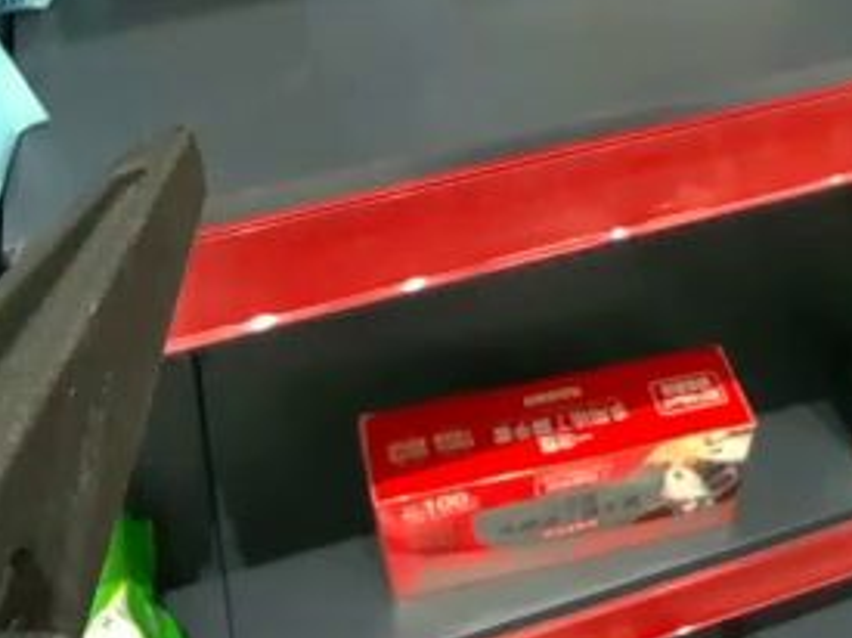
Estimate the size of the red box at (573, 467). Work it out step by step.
Physical span ≈ 23.4 cm
Edges: (377, 507), (750, 432)
Span in the image = √((750 − 377)² + (507 − 432)²) = 380 px
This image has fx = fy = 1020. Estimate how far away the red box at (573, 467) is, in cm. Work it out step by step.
Distance = focal length × physical span / span in the image = 1020 × 23.4 / 380 = 62.8 cm
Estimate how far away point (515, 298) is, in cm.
87.2
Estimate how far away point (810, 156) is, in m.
0.404
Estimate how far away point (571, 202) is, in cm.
38.0
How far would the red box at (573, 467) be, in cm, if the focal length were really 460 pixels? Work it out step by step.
Distance = focal length × physical span / span in the image = 460 × 23.4 / 380 = 28.3 cm
